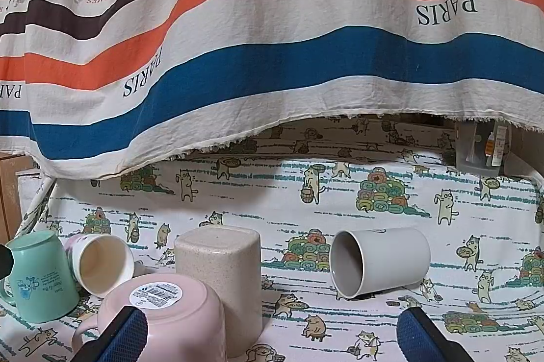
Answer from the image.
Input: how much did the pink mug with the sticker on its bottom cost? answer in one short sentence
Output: i can't tell what it cost from the photo.
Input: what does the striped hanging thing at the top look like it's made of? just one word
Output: fabric
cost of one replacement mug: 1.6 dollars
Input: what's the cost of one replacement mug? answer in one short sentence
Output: one replacement mug costs 1.6 dollars.
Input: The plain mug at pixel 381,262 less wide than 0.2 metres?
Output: Yes.
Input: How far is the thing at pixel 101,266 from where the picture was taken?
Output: 0.343 metres.
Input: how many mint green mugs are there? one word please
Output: one
